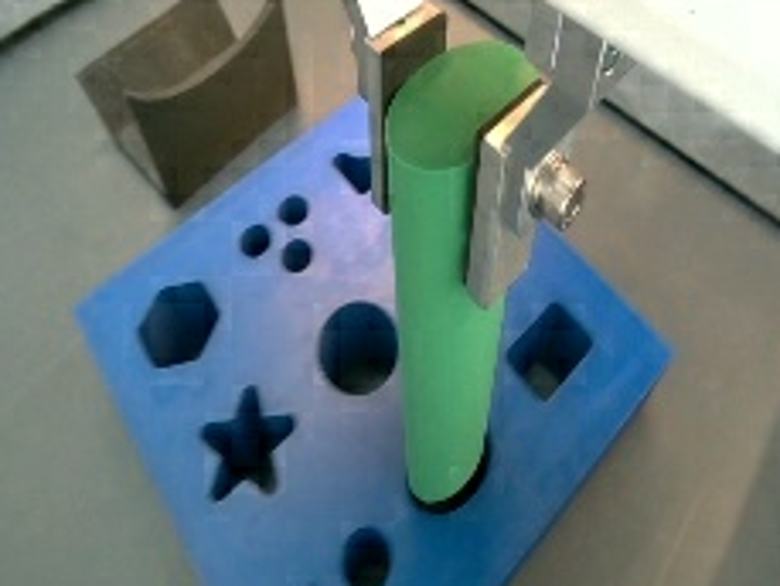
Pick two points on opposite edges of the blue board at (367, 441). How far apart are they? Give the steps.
True size ≈ 23.0 cm
Opposite edges: (167, 240), (506, 580)
Size in pixels = sqrt((506 - 167)^2 + (580 - 240)^2) = 480 px
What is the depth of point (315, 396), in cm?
26.6
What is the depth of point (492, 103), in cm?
12.9
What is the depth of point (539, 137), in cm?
10.4
